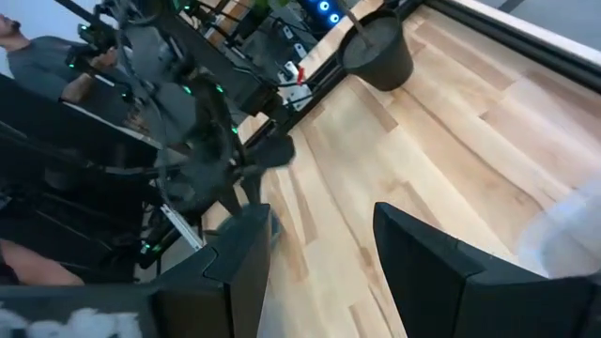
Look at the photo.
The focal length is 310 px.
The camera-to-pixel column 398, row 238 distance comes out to 8.5 cm.
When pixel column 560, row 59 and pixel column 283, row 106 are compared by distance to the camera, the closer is pixel column 560, row 59.
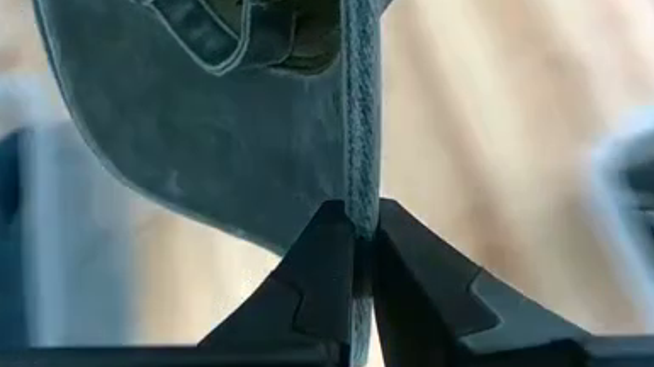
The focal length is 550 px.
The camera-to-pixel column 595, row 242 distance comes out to 43.0 cm.
